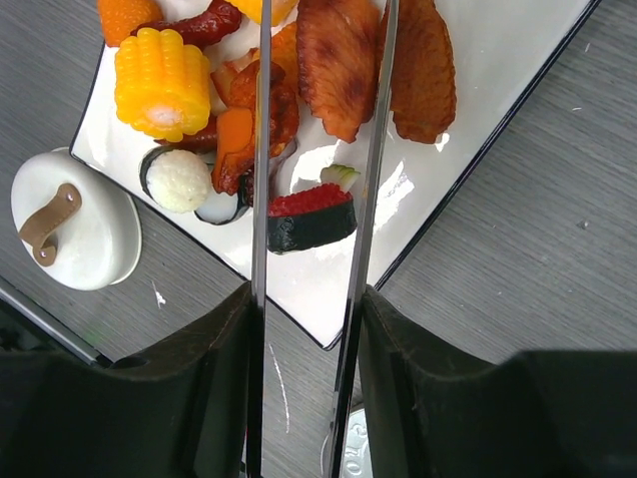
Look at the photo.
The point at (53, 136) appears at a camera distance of 11.4 inches.
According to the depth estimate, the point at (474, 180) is 7.9 inches from the camera.
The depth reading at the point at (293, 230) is 7.3 inches.
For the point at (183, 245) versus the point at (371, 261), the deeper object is the point at (183, 245).
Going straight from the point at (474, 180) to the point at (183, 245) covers 7.7 inches.
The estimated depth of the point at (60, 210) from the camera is 10.5 inches.
